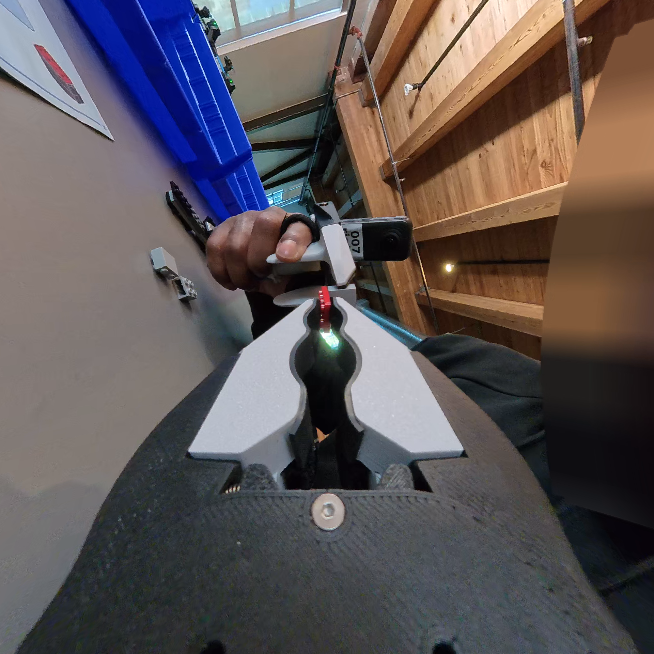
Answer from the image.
**What's the z-distance of the thin red plate seen at (324,311) from the camera?**
Its depth is about 134 mm.

**From the long black studded assembly seen at (187,212), how far is the grey table seen at (89,318)?**
Best guess: 212 mm.

**Distance of the grey table seen at (89,318) from the lens?**
About 116 mm from the camera.

**Depth estimate for the long black studded assembly seen at (187,212), please.**
287 mm.

**For this image, determine the depth of the point at (336,319).**
Depth: 125 mm.

**Depth to the point at (537,285), please.**
The point at (537,285) sits about 3102 mm away.

